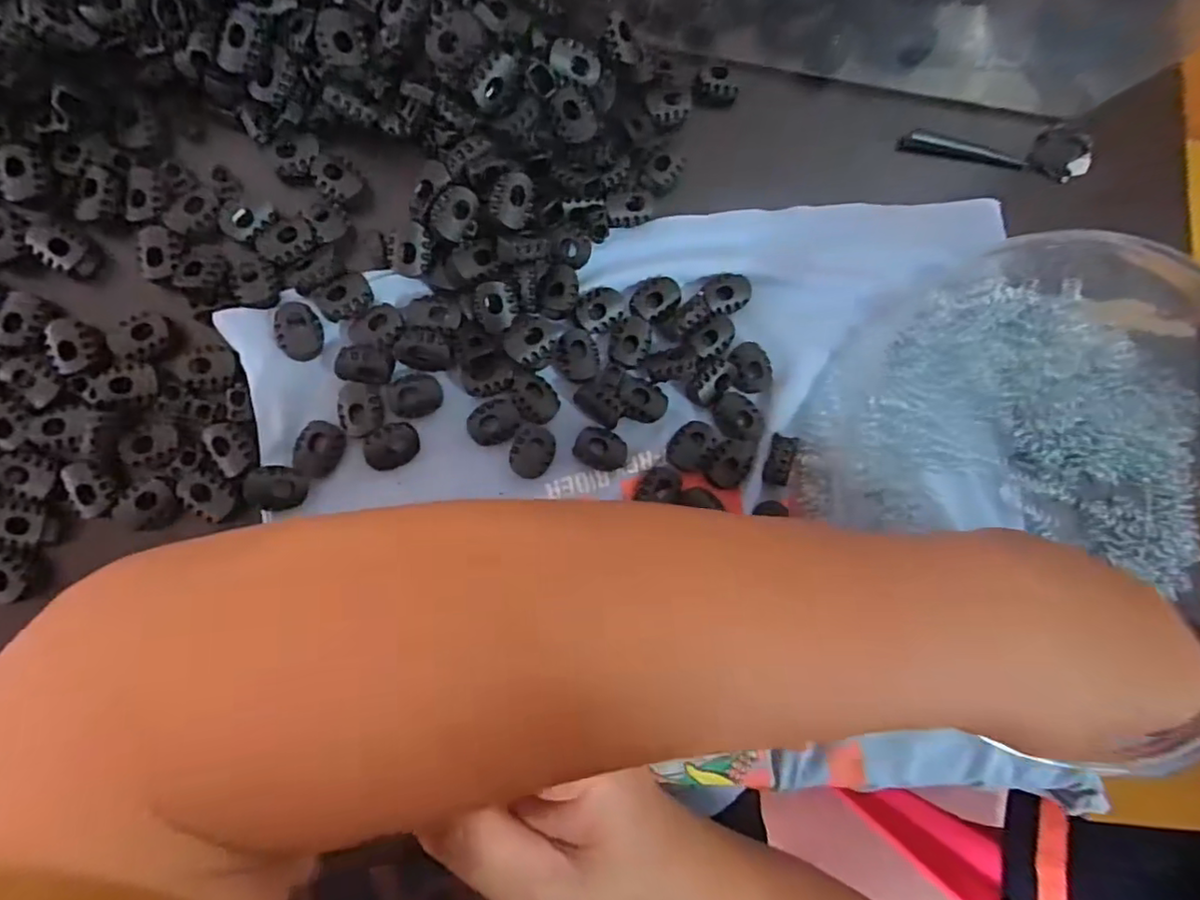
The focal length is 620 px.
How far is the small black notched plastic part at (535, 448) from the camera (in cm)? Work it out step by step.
Endpoints: (531, 423), (531, 479)
Real span: about 2.3 cm
Apparent span = 479 - 423 = 56 px
Distance from the camera = focal length * real span / apparent span = 620 * 2.3 / 56 = 25.5 cm
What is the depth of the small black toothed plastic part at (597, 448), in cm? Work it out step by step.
Endpoints: (572, 449), (628, 449)
Real span: about 2.4 cm
Apparent span = 628 - 572 = 56 px
Distance from the camera = focal length * real span / apparent span = 620 * 2.4 / 56 = 26.6 cm
